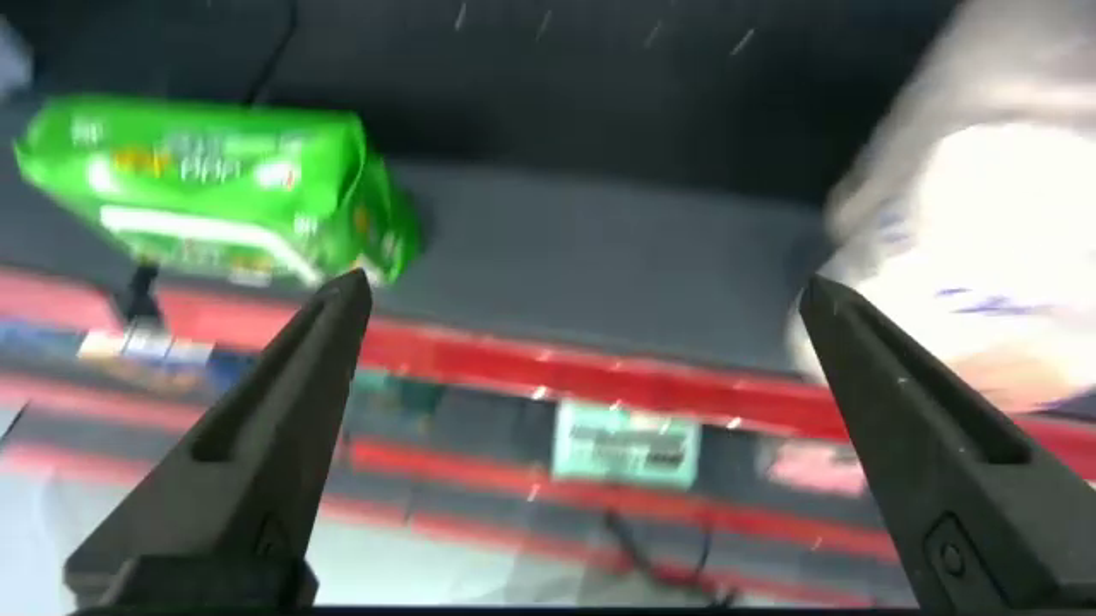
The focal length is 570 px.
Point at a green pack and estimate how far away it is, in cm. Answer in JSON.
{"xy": [204, 189], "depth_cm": 29.3}
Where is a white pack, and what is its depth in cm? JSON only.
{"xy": [992, 257], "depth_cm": 21.6}
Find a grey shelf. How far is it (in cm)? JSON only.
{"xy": [565, 257], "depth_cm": 38.1}
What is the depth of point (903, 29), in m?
0.420
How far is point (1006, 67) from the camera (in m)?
0.251
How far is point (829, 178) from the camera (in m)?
0.411
